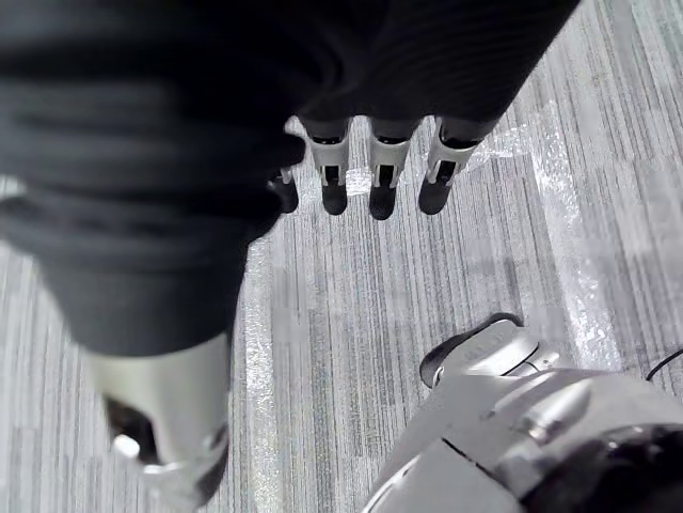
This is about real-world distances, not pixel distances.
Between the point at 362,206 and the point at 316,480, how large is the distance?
475mm

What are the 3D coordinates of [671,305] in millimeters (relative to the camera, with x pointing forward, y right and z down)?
(477, 511, 54)

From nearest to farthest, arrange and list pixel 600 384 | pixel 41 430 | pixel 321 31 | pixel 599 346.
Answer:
pixel 321 31
pixel 600 384
pixel 599 346
pixel 41 430

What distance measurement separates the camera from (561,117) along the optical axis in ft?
1.78

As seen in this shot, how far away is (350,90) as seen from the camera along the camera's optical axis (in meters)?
0.08

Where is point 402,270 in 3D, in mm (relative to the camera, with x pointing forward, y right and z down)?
(558, 121, 3)

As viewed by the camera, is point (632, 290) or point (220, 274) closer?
point (220, 274)

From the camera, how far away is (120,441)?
66 mm

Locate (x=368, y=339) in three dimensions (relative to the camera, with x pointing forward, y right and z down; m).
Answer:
(0.554, 0.062, 0.121)

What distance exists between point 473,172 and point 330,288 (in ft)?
1.05

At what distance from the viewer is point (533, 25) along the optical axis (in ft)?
0.20

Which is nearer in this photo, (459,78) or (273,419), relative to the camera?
(459,78)

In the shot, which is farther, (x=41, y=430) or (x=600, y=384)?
(x=41, y=430)

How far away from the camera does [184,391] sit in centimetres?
6.5

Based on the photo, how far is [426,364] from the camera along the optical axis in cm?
50.8

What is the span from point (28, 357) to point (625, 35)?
52.27 inches

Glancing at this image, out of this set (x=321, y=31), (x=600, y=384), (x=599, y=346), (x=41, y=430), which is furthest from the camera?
(x=41, y=430)

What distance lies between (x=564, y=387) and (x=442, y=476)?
0.255 ft

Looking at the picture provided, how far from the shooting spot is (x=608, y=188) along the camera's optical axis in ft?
1.69

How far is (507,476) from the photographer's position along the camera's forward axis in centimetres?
13.7

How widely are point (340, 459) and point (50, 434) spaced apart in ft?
2.02

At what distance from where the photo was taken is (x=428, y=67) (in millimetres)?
70

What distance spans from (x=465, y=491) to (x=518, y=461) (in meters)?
0.03
